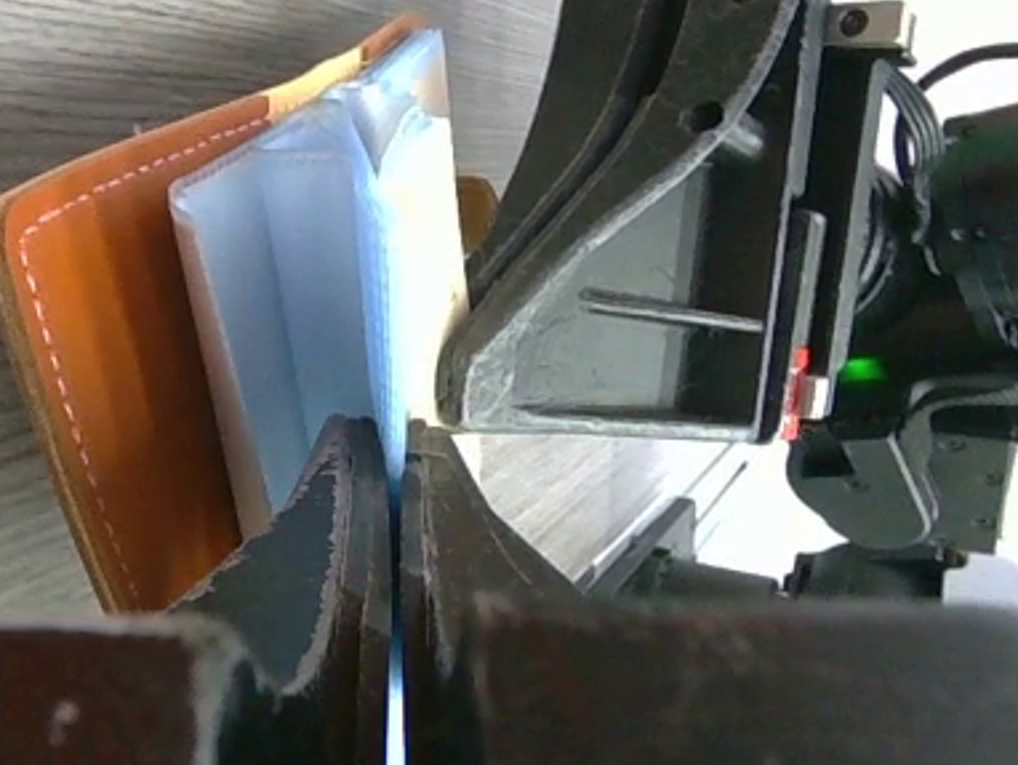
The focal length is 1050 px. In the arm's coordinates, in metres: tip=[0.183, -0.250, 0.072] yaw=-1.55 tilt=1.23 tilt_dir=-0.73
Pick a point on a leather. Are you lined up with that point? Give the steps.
Leather: pixel (81, 254)
Where the gripper would land, going straight down: (75, 409)
Error right in the image ≈ -0.031 m
Error up in the image ≈ 0.029 m
Image right, in the arm's axes = (cos(yaw), sin(yaw)) = (cos(-1.55), sin(-1.55)) = (0.021, -1.000)
Image up, in the arm's axes = (-sin(yaw), cos(yaw)) = (1.000, 0.021)
Move = error right × image right + error up × image up = -0.031 × (0.021, -1.000) + 0.029 × (1.000, 0.021) = (0.028, 0.032) m
New position = tip + move = (0.183, -0.250) + (0.028, 0.032) = (0.211, -0.218) m
Distance to move = √(0.028² + 0.032²) = 0.043 m
Lined up (within 0.02 m)? 0.043 ≥ 0.02, so no
